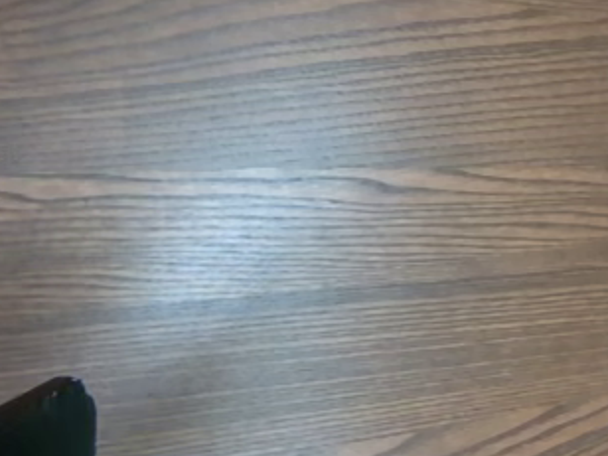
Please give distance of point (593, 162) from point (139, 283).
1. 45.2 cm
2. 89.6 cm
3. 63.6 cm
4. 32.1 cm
4. 32.1 cm
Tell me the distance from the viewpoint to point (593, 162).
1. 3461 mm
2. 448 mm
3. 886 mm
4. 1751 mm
2. 448 mm
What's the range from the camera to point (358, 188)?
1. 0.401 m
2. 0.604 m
1. 0.401 m
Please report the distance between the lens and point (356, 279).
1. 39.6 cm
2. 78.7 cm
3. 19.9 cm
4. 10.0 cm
1. 39.6 cm
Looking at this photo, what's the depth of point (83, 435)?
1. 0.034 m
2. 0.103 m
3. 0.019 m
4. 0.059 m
2. 0.103 m
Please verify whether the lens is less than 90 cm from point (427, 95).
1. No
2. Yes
2. Yes
